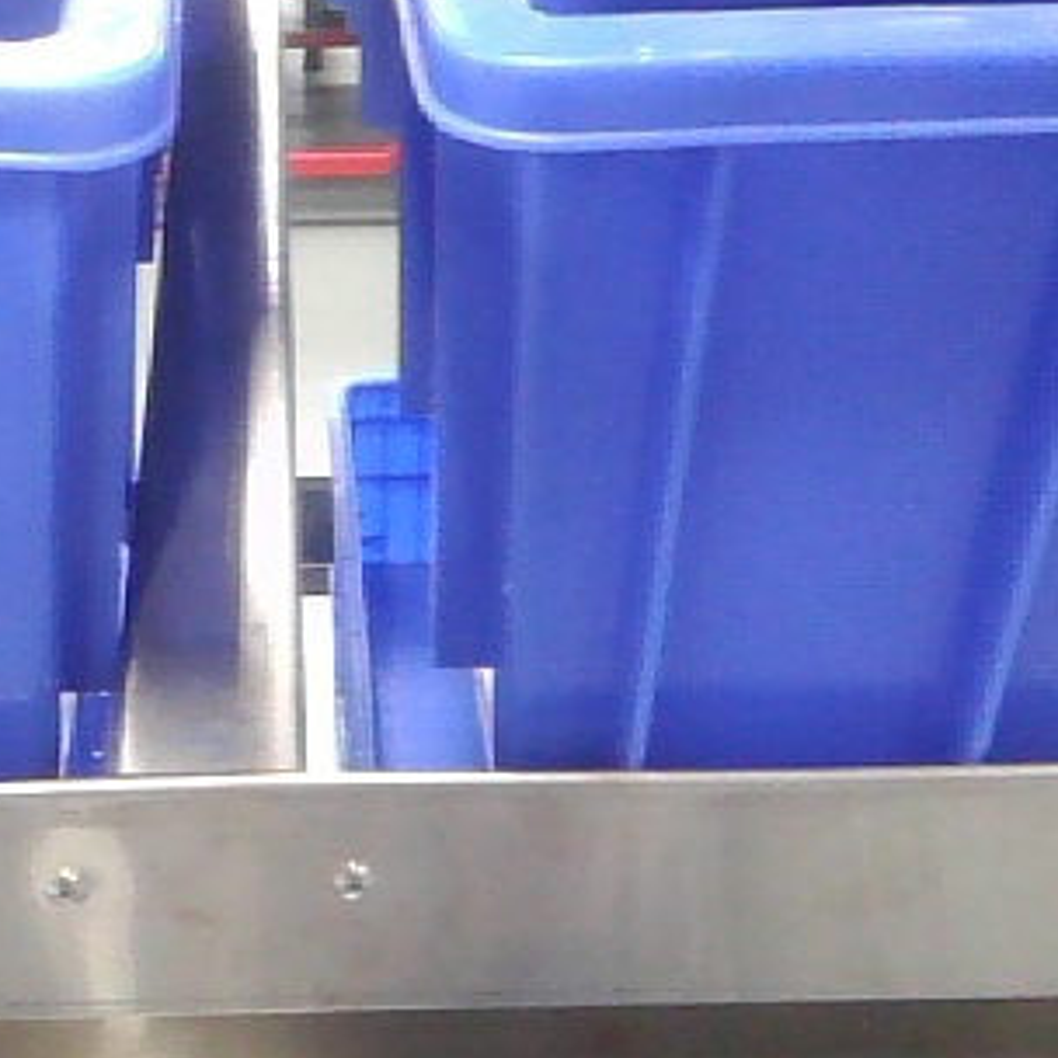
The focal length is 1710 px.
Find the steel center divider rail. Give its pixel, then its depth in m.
(214, 680), 0.358 m
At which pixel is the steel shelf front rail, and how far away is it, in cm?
(154, 948), 35.5 cm
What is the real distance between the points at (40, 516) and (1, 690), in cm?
4.2
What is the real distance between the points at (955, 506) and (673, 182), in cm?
9.0
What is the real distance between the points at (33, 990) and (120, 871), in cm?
4.0
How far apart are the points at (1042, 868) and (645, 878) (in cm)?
8.0
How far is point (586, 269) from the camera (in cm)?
28.3
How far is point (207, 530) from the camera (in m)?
0.403
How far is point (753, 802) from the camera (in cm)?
33.3
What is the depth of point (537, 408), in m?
0.300
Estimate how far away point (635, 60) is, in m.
0.250
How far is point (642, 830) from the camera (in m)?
0.337
